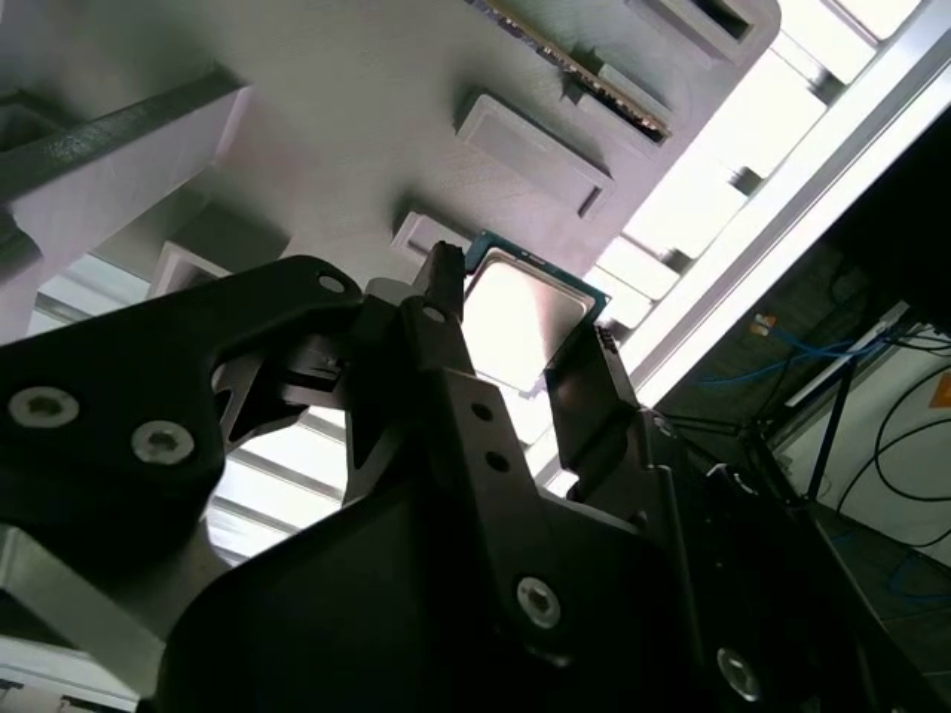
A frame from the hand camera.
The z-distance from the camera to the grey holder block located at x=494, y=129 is 197 mm.
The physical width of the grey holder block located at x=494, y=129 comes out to 16 mm.
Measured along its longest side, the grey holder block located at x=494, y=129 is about 57 mm.
